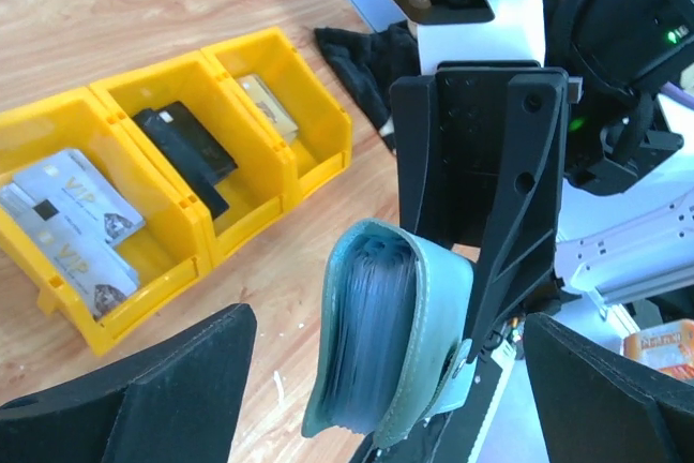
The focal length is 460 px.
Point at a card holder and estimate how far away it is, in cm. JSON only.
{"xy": [430, 317], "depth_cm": 14.0}
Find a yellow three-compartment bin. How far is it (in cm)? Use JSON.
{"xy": [194, 247], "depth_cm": 40.7}
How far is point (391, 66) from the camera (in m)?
0.686
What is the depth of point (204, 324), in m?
0.124
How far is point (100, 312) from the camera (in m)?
0.380
